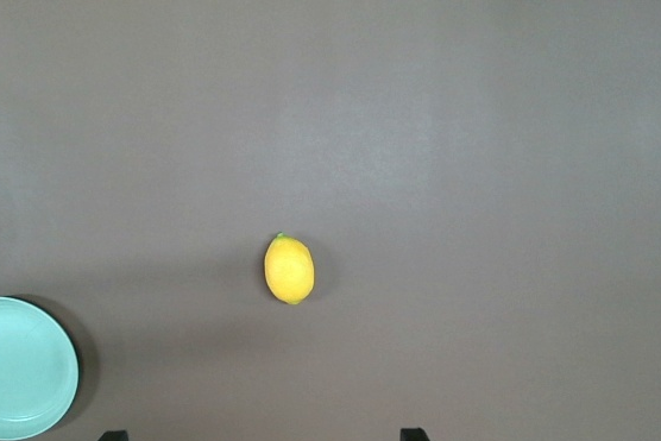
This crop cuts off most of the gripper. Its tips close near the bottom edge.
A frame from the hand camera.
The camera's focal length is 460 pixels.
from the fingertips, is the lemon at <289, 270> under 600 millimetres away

yes

